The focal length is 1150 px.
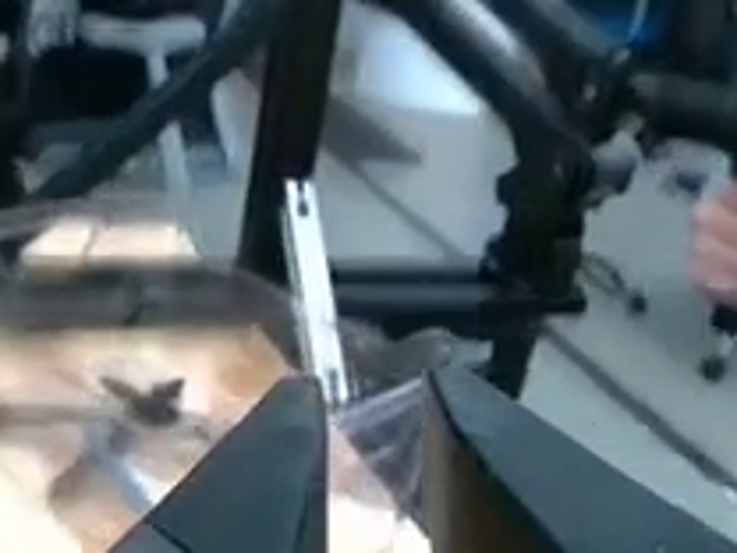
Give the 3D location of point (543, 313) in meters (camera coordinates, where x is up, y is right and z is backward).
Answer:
(-0.029, 0.139, -0.949)

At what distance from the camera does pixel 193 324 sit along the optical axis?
0.816m

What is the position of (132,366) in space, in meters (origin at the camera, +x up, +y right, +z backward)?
(-0.058, -0.154, -0.739)

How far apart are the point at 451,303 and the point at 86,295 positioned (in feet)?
0.938

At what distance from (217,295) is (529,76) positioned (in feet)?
1.045

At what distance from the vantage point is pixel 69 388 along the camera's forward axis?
26.75 inches

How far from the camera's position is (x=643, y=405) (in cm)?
308.6

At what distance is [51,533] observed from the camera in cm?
56.5

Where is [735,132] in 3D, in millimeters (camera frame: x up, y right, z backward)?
(101, 253, -822)

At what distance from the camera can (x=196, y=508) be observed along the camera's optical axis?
76mm

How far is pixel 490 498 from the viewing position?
8.5cm

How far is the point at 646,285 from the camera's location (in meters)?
3.981

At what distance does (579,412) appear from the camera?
9.697ft

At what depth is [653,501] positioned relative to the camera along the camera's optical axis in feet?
0.256

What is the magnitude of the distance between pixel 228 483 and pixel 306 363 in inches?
27.22

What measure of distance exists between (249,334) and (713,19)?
40.6 centimetres

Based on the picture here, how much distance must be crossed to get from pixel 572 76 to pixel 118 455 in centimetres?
49.3
